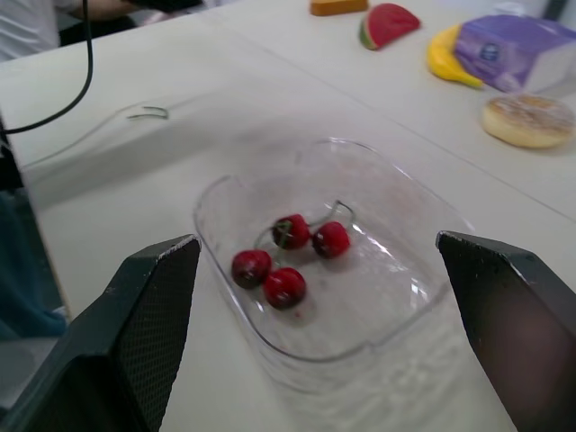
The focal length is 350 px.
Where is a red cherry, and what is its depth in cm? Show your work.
Pixel: (284, 285)
Opposite edges: (265, 297), (303, 279)
Apparent size = sqrt((303 - 265)**2 + (297 - 279)**2) = 42 px
Actual size ~ 3.0 cm
Distance from the camera = focal length * actual size / apparent size = 350 * 3.0 / 42 = 25.0 cm
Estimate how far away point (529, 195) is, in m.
0.327
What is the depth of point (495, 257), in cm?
7.4
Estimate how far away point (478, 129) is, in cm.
40.5
